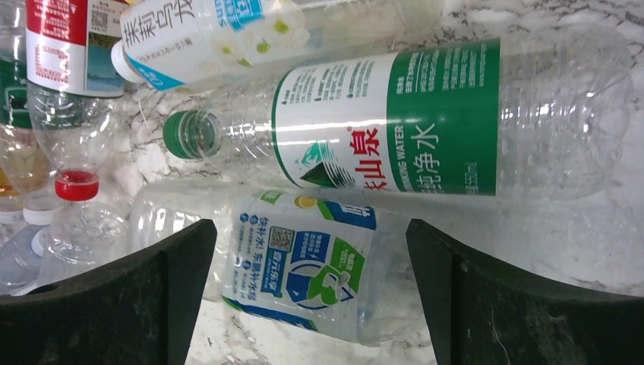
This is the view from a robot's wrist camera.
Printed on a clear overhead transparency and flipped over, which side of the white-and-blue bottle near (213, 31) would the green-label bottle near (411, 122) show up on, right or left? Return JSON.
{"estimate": "left"}

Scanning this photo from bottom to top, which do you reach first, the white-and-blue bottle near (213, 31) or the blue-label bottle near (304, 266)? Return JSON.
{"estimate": "the blue-label bottle"}

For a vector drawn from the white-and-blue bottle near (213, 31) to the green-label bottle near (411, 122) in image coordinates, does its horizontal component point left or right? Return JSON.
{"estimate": "right"}

